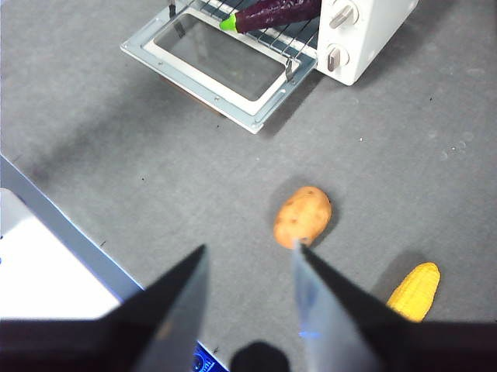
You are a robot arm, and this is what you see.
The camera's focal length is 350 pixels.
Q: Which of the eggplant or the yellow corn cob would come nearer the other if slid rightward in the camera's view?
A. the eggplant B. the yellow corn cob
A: A. the eggplant
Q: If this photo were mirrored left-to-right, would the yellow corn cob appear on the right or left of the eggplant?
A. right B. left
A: B. left
